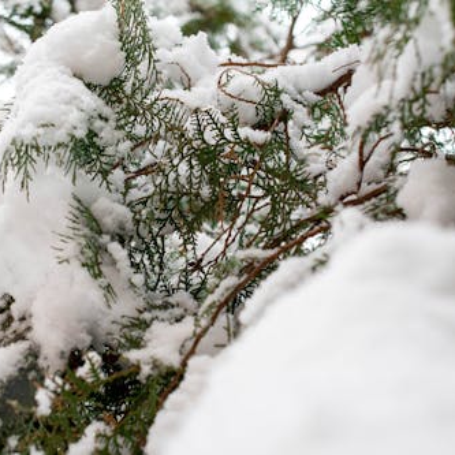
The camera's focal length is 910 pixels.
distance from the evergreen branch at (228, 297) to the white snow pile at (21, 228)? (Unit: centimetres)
23.4 centimetres
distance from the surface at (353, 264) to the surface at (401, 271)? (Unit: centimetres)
2.8 centimetres
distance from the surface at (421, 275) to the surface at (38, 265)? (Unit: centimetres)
39.5 centimetres
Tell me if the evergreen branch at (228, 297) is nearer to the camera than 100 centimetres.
Yes
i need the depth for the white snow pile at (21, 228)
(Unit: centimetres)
82.4 centimetres
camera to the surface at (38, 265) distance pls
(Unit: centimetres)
80.4 centimetres
